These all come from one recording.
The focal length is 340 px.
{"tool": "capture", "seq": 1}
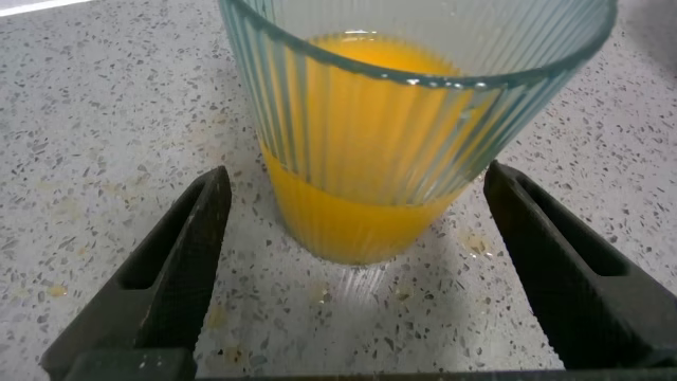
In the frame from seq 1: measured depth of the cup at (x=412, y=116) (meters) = 0.057
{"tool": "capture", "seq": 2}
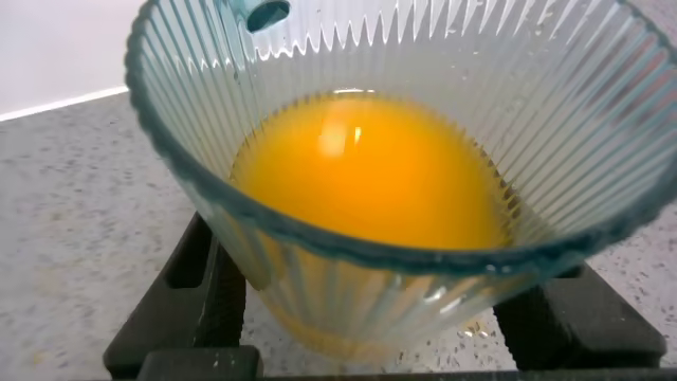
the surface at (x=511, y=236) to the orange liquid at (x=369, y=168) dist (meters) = 0.048
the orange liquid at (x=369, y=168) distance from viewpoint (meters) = 0.116
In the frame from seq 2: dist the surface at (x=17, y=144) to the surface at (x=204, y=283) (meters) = 0.247
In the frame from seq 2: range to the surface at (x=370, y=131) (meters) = 0.124
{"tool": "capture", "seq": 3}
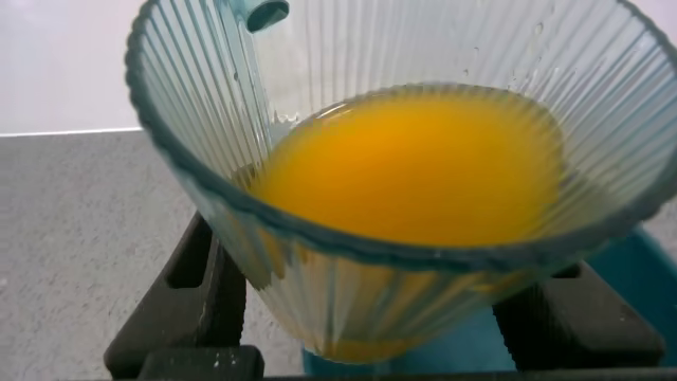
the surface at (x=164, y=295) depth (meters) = 0.074
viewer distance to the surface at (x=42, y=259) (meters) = 0.419
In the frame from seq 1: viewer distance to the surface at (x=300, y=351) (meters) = 0.127
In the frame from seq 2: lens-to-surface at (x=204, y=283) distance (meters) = 0.077
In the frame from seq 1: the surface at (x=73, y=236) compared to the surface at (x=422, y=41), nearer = surface at (x=422, y=41)
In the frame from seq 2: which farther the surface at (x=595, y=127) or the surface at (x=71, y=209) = surface at (x=71, y=209)
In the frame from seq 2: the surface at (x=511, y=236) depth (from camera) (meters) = 0.100
